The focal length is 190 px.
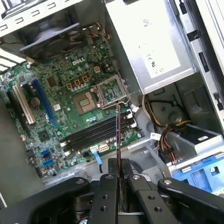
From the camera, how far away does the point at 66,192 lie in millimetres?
97

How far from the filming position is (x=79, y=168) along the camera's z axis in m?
0.413

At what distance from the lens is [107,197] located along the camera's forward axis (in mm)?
91

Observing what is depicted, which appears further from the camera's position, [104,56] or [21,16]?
[104,56]

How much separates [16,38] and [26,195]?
0.273m

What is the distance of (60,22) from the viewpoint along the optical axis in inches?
9.63

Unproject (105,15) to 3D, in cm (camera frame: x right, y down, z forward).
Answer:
(-0.9, -13.9, 26.6)

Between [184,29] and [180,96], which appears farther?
[180,96]

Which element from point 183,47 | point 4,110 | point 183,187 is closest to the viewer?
point 183,187

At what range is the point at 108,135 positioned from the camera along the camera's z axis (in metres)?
0.391

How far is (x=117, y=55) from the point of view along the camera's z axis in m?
0.330

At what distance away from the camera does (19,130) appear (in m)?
0.391

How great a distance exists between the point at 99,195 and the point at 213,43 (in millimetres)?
231

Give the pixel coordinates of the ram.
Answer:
[118,135]

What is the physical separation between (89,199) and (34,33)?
0.751 ft

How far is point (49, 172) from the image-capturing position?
0.392 metres

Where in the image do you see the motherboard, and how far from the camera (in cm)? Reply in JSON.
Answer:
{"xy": [64, 107], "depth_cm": 39.1}

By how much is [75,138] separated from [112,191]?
0.305m

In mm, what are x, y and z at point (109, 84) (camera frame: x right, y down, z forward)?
(-6, -58, 388)
